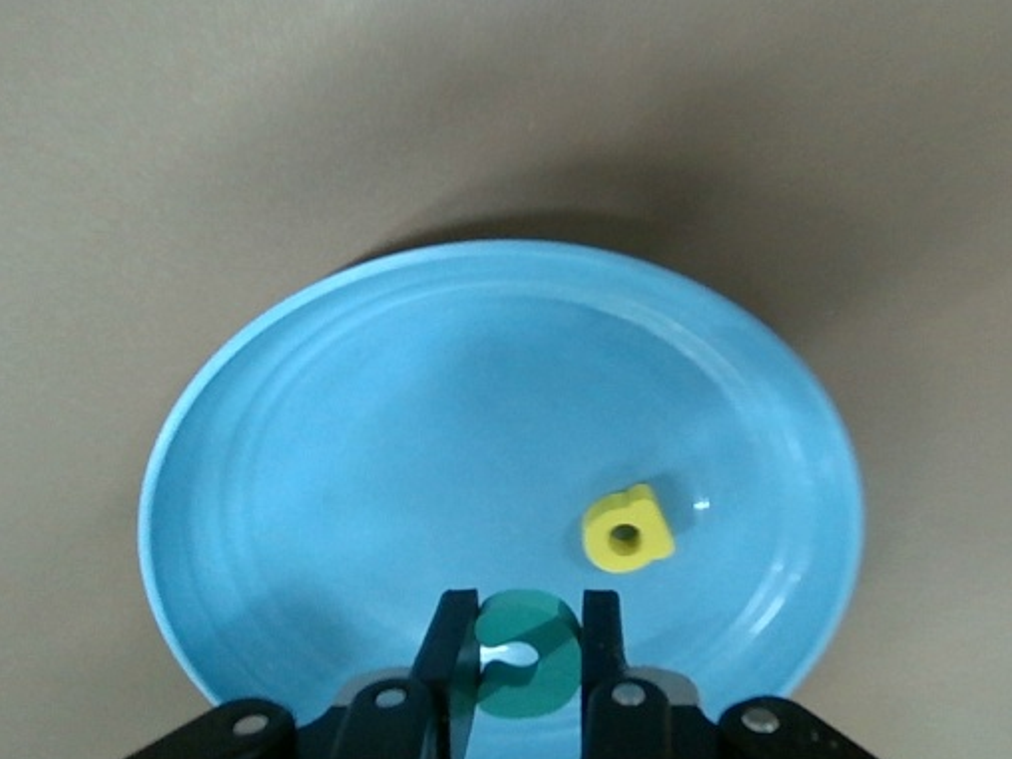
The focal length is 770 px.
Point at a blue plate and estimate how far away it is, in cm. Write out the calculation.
Location: (407, 433)
Opposite edges: (143, 484), (856, 474)
Span in pixels = sqrt((856 - 143)^2 + (484 - 474)^2) = 713 px
Physical span: about 18.6 cm
Distance from the camera = focal length * physical span / span in pixels = 770 * 18.6 / 713 = 20.1 cm
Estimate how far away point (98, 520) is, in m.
0.23
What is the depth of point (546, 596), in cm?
15.5
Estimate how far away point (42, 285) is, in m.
0.20
